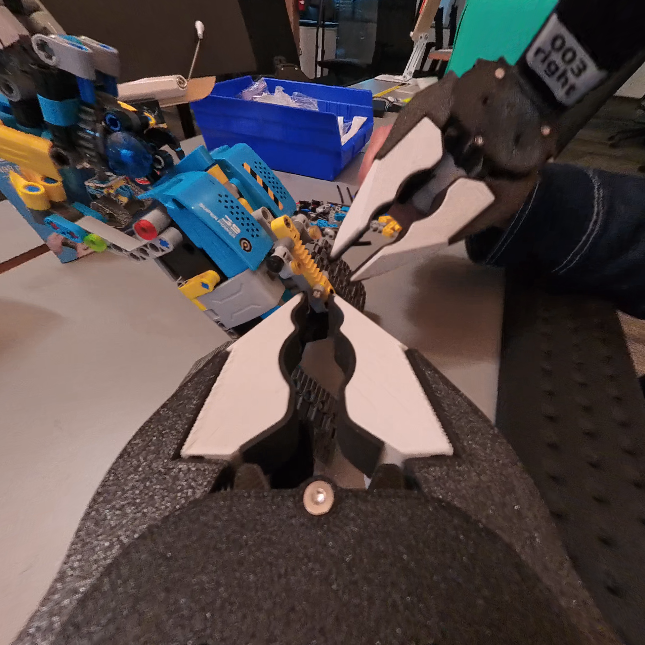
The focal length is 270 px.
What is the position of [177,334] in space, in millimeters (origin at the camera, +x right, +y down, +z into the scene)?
(-134, 11, 250)

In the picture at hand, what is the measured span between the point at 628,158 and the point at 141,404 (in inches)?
186.05

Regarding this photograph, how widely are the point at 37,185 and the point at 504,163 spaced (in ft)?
0.76

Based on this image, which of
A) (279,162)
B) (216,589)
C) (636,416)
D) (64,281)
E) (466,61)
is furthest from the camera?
(466,61)

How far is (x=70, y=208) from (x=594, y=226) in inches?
14.14

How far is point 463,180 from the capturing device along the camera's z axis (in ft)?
0.54

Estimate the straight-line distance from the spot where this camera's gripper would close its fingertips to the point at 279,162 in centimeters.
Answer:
45.3

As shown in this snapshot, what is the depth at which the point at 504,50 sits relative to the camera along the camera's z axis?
0.93 meters

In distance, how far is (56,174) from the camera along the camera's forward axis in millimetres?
106

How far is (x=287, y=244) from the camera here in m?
0.13

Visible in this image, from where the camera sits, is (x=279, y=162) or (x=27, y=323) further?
(x=279, y=162)

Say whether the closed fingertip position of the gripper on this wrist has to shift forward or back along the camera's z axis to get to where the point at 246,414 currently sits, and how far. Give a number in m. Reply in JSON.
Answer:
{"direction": "back", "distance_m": 0.081}

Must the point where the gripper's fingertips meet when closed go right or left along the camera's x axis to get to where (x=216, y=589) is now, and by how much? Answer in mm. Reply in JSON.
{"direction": "left", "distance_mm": 16}

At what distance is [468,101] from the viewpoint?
0.528 ft

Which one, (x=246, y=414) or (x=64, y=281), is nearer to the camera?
(x=246, y=414)

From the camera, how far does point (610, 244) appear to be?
235 millimetres

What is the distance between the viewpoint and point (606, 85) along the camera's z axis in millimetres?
622

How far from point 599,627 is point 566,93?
0.746 feet

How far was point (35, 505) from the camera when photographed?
0.530 feet

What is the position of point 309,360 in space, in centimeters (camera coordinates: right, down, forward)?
(-1.1, 3.4, 23.7)

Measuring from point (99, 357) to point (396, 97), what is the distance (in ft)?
4.18

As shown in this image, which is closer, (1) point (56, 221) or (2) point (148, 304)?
(1) point (56, 221)

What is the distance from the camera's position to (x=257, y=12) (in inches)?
44.30

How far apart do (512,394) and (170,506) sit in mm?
233

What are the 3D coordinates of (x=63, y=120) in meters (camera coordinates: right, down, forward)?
(-0.098, -0.076, 0.103)

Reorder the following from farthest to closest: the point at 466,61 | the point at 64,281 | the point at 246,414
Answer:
the point at 466,61 > the point at 64,281 > the point at 246,414

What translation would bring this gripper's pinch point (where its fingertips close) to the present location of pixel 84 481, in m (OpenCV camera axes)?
(-0.151, 0.115, 0.018)
